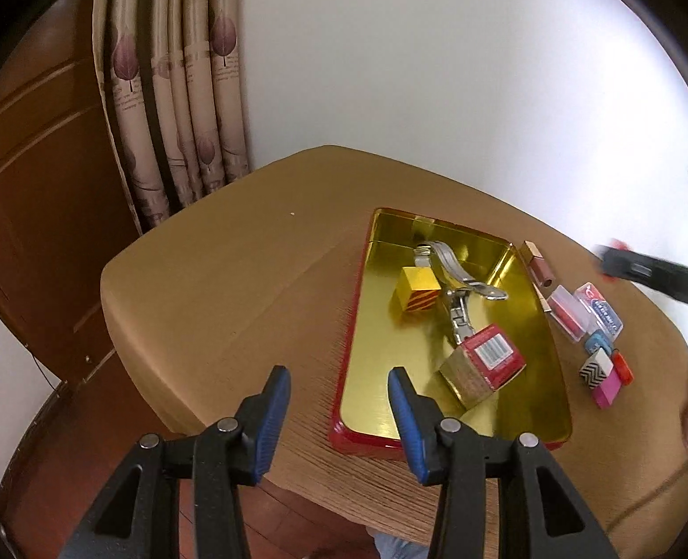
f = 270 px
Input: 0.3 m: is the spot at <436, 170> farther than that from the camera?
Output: Yep
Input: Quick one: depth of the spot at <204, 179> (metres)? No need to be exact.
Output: 0.72
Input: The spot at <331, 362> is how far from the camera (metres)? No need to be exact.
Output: 0.21
